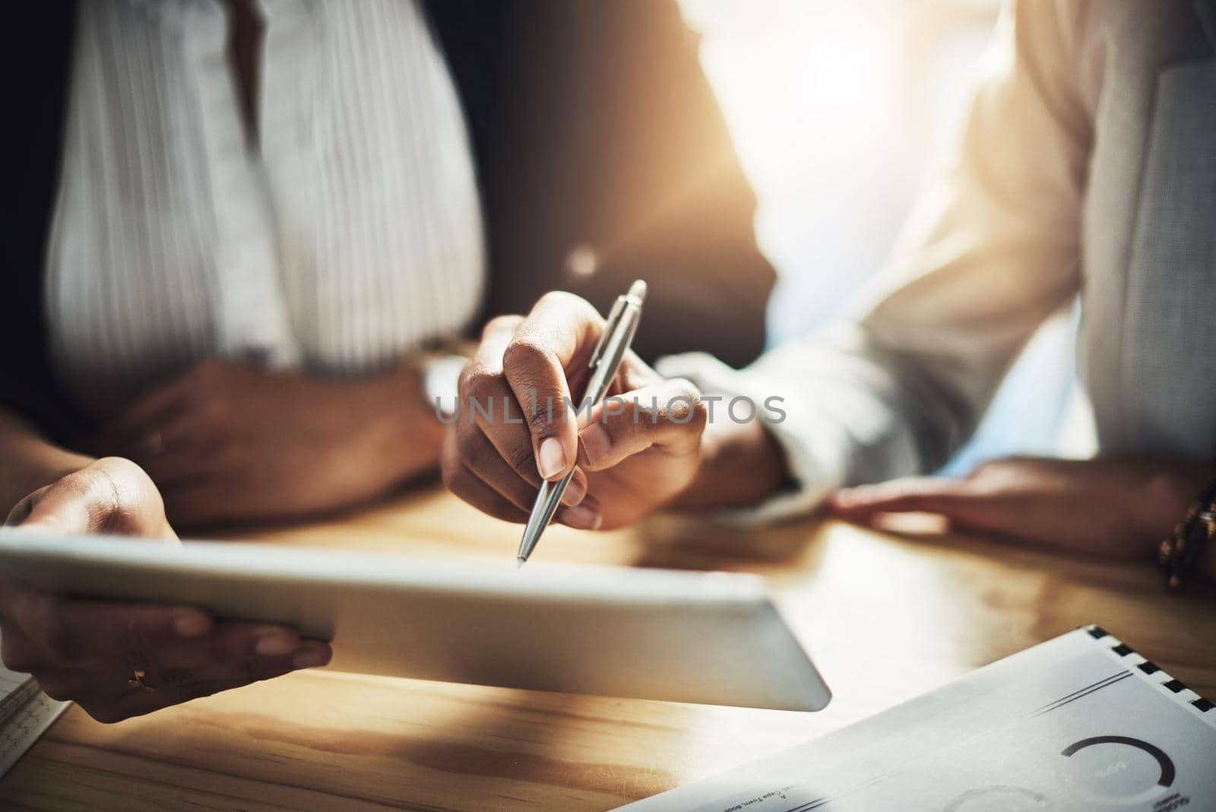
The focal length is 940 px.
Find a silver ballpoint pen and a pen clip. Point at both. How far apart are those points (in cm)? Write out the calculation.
Silver ballpoint pen: at (591, 397), depth: about 37.2 cm
Pen clip: at (608, 331), depth: about 38.7 cm
Gap across the image: about 2.8 cm
Depth gap = 38.7 - 37.2 = 1.5 cm
Total distance = sqrt(gap across the image^2 + depth gap^2) = sqrt(2.8^2 + 1.5^2) = 3.2 cm
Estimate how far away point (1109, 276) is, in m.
0.495
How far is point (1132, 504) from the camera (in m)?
0.424
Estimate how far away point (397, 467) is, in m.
0.518
